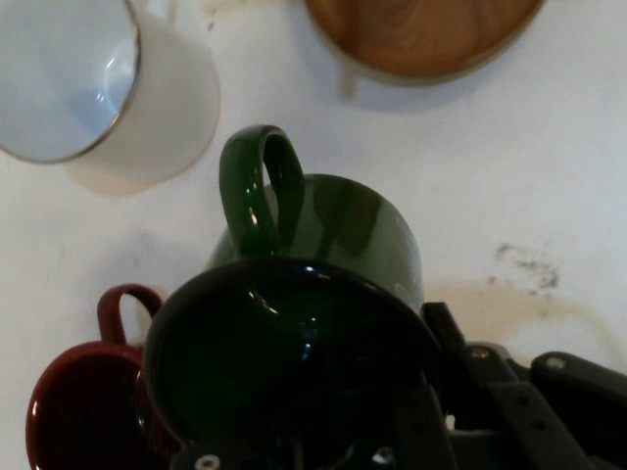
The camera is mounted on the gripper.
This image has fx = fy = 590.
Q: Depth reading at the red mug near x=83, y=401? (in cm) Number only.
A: 33.2
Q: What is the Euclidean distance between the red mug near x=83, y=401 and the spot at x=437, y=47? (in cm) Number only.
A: 27.9
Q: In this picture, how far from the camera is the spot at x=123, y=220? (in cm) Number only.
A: 40.4
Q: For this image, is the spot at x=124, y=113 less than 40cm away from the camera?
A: Yes.
